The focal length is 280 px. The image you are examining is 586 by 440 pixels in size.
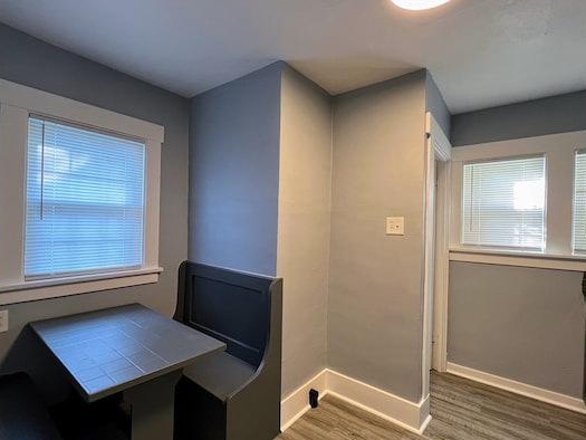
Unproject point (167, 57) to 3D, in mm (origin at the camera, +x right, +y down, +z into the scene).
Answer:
(-847, -1098, 1909)

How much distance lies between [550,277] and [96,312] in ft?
11.3

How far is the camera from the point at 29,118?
172 cm

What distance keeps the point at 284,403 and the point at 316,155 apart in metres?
1.81

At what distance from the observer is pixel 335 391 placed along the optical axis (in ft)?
7.49

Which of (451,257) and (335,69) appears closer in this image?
(335,69)

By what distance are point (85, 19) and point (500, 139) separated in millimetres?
3151

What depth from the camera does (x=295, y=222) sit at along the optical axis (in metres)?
2.01

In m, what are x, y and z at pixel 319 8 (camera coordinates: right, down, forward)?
(0.13, -1.06, 1.42)

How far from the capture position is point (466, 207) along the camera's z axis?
8.71 feet

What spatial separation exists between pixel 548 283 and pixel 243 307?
7.93ft

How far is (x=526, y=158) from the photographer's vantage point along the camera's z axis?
239 centimetres

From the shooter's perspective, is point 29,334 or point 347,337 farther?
point 347,337

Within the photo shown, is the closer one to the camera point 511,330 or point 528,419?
point 528,419

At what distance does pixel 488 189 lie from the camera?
255cm

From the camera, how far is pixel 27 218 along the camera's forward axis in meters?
1.71

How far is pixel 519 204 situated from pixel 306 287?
1.99 metres

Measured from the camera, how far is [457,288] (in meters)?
2.64

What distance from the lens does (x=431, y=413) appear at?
2.05 metres

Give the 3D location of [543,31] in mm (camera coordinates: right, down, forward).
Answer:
(1381, -1038, 1548)

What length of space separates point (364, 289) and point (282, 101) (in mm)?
1505
